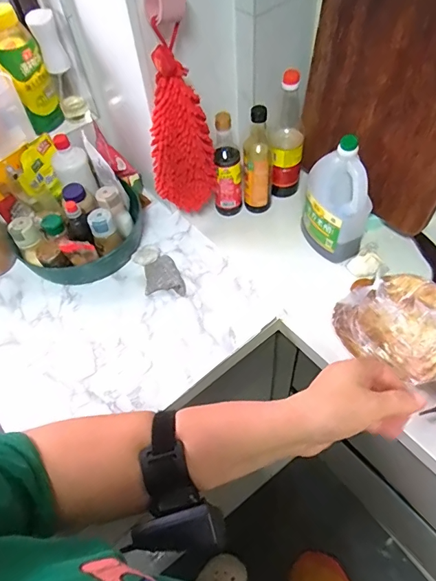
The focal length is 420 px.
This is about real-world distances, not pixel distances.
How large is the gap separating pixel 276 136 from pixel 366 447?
649 mm

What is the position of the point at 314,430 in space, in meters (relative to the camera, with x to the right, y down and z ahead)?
(0.079, 0.115, 0.344)

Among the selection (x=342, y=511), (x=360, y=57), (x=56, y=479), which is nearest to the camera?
(x=56, y=479)

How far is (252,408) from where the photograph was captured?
35.6 centimetres

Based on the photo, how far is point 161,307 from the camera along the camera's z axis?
0.853m

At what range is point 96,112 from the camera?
0.982 meters

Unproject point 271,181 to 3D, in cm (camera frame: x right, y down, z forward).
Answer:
(11.8, -24.1, 93.3)

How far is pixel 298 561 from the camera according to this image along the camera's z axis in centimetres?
120.7

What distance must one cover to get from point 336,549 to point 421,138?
1.152 meters

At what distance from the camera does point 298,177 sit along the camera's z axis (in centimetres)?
96.8

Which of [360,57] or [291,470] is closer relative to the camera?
[360,57]

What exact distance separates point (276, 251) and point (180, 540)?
2.168 feet

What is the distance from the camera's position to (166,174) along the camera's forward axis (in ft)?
2.807

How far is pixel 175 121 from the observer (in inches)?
30.33

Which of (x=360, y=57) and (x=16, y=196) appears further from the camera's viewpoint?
(x=16, y=196)

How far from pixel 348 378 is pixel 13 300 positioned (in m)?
0.746

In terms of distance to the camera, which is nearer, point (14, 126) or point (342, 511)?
point (14, 126)

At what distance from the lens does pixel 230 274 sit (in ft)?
2.888

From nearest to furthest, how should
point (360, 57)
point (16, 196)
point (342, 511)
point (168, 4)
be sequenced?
point (168, 4)
point (360, 57)
point (16, 196)
point (342, 511)

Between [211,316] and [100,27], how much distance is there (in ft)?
2.039

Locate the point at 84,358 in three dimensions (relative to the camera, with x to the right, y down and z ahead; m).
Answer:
(-0.251, 0.127, 0.794)

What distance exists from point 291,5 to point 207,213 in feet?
1.408

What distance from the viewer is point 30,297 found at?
87.9cm
